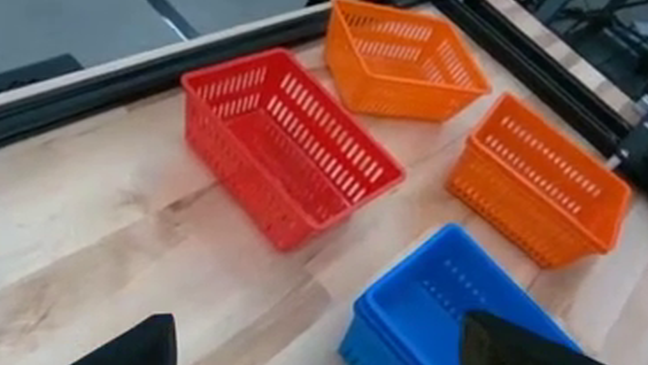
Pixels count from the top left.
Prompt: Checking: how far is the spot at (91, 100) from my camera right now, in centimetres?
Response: 42.2 centimetres

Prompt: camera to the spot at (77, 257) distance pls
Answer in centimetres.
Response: 34.9 centimetres

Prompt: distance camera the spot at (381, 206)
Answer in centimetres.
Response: 51.2 centimetres

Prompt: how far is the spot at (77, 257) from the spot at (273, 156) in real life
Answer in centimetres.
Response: 19.0 centimetres

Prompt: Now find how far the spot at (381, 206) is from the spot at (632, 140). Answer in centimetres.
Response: 42.1 centimetres

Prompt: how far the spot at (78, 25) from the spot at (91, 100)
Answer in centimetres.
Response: 149.5 centimetres

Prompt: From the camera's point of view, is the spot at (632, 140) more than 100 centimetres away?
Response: No

